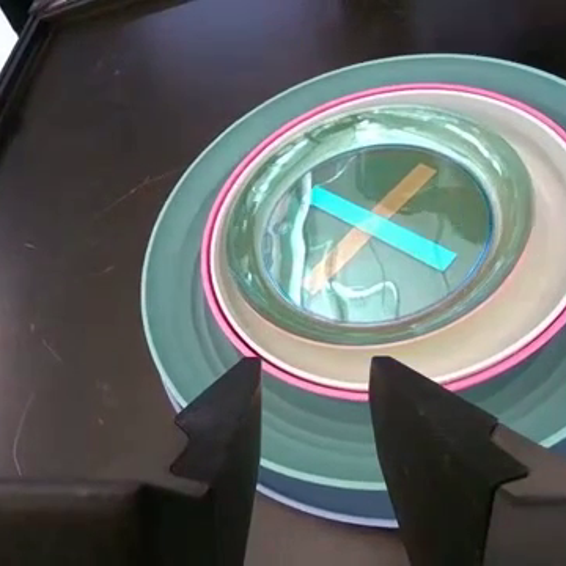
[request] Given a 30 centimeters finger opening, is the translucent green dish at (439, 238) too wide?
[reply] no
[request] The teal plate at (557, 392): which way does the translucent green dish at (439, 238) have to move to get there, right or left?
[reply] right
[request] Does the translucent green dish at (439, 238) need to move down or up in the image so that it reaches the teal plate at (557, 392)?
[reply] down
